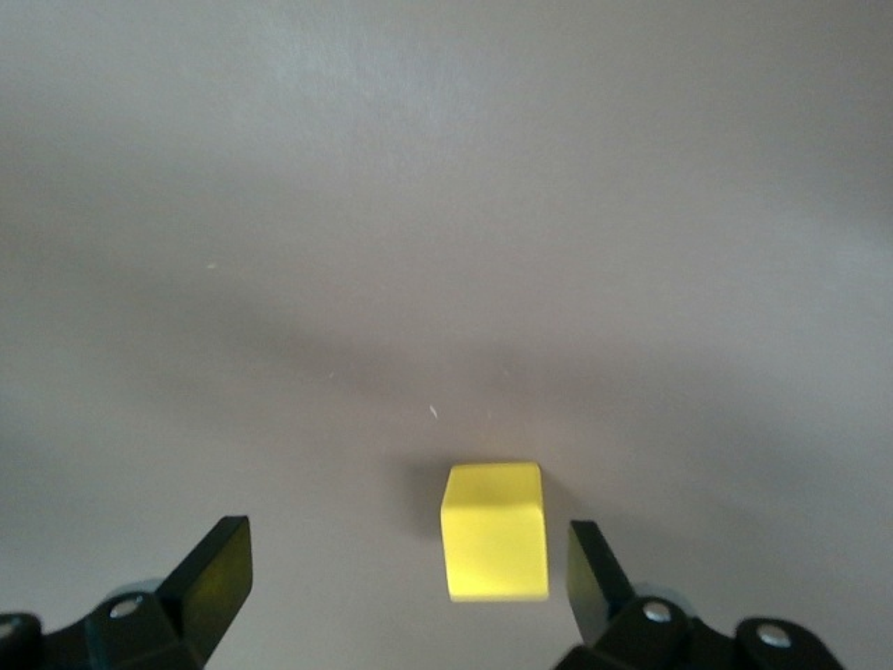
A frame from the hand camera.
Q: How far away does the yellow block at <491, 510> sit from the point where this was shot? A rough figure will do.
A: 26 cm
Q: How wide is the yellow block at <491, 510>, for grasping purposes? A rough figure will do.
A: 5 cm
